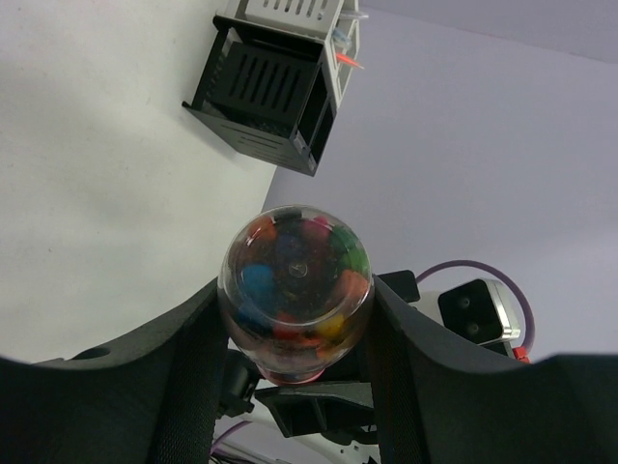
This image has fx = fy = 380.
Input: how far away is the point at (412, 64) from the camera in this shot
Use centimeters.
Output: 84.1 cm.
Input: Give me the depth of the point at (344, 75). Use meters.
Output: 0.572 m.
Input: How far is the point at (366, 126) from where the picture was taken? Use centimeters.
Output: 84.3 cm.
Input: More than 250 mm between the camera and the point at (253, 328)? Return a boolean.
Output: False
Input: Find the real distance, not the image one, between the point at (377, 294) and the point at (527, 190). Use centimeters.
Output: 81.3 cm.
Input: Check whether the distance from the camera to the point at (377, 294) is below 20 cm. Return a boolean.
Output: True
